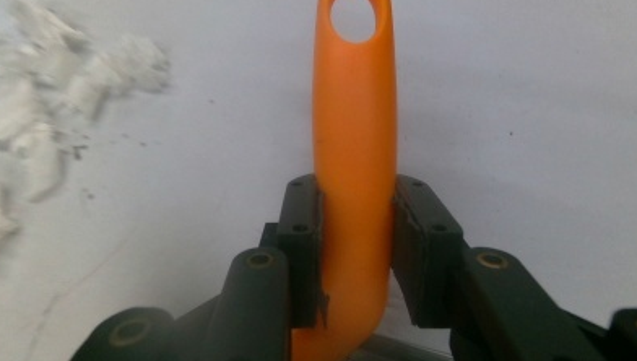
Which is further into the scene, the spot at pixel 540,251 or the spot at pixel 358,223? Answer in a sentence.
I'd go with the spot at pixel 540,251.
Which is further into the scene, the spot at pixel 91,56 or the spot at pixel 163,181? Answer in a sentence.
I'd go with the spot at pixel 91,56.
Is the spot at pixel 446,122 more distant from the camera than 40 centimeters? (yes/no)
no
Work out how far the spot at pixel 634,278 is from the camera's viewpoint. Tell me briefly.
Roughly 12.7 centimeters from the viewpoint.
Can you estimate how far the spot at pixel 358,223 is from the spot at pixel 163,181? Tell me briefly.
Estimated: 10.0 centimeters.
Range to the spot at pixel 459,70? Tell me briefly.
Roughly 17.0 centimeters from the viewpoint.
